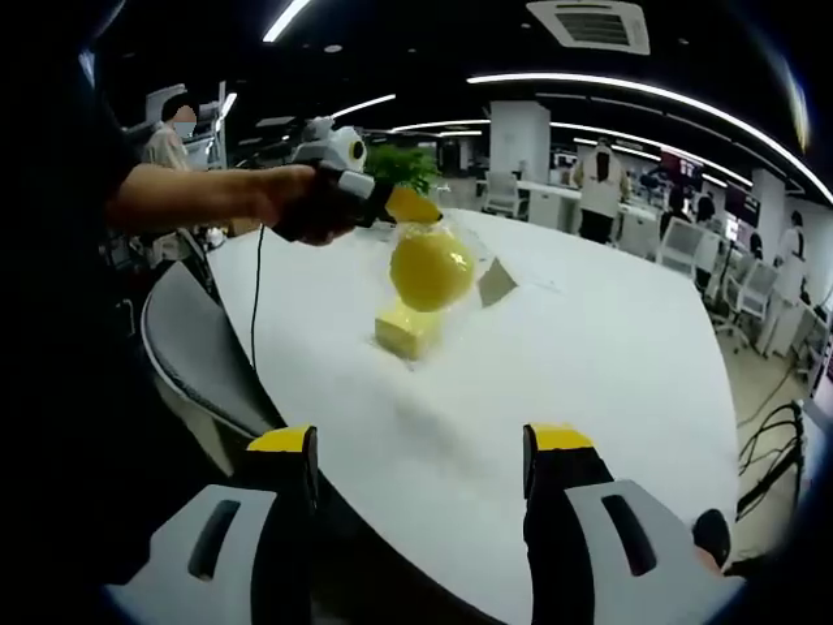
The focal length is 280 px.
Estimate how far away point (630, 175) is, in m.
3.792
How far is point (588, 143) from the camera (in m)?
4.122
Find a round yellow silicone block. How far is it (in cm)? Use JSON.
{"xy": [432, 266], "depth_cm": 23.8}
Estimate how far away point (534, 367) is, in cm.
36.4
